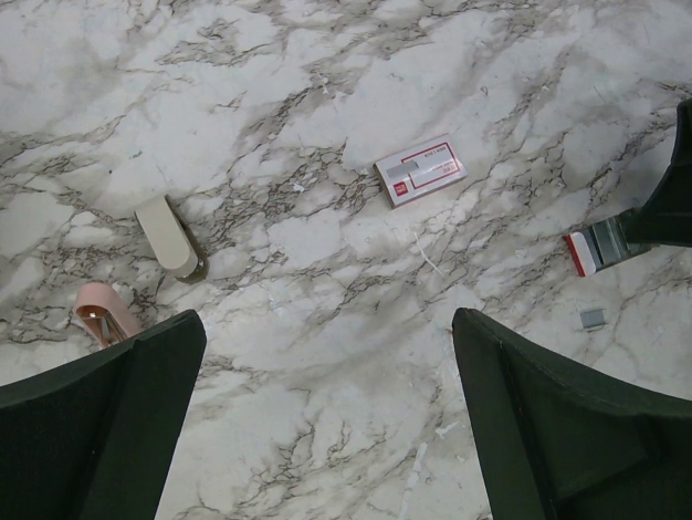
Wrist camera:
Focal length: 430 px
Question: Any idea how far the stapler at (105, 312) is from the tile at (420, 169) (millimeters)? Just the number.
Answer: 247

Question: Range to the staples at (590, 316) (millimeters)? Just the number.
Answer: 362

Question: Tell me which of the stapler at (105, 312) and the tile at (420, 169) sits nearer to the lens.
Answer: stapler

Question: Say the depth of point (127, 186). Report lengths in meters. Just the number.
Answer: 0.332

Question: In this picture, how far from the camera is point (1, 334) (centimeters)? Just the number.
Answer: 31.0

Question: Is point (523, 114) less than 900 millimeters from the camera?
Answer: Yes

